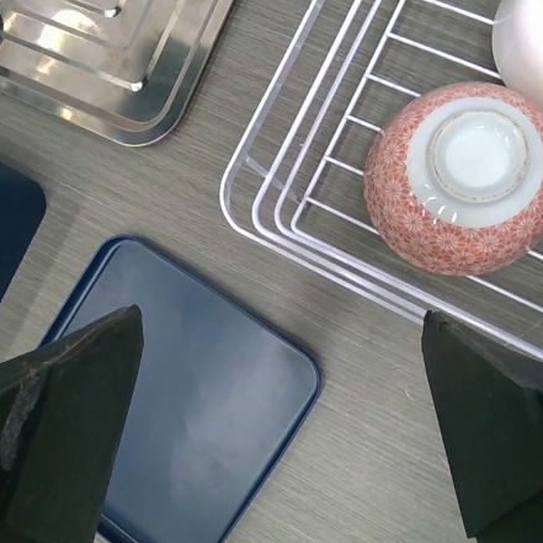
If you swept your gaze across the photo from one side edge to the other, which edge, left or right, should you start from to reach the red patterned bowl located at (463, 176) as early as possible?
right

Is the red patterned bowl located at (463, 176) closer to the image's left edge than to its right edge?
no

